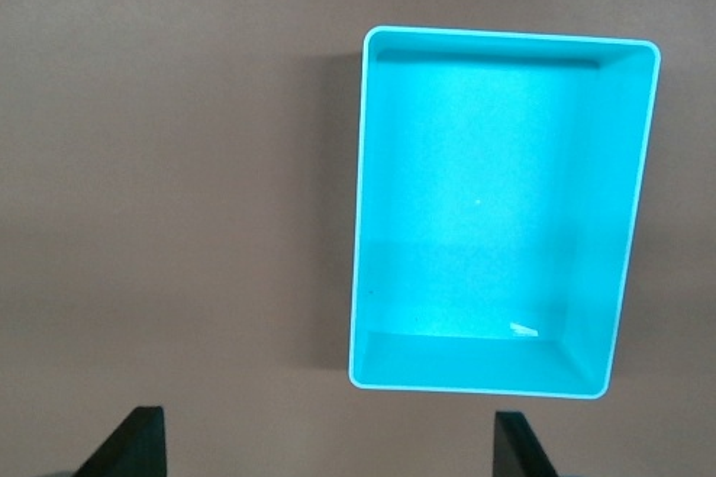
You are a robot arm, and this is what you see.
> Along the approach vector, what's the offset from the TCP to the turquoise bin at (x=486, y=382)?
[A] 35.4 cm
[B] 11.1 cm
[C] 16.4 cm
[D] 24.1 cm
[A] 35.4 cm
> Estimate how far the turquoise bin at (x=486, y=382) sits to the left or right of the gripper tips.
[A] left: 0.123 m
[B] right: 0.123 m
[B] right: 0.123 m
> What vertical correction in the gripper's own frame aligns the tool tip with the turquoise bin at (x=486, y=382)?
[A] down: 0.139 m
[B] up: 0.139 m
[A] down: 0.139 m
